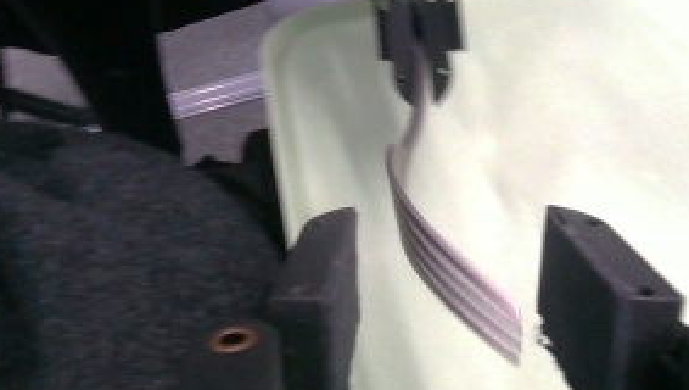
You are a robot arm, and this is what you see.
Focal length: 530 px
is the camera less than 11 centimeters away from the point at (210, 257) nope
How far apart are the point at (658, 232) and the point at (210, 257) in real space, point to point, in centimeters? 19.8 centimeters
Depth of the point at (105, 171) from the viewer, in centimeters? 29.2 centimeters
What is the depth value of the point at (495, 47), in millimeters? 295 millimeters
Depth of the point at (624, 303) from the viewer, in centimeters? 6.8 centimeters
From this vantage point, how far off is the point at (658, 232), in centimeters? 20.5 centimeters
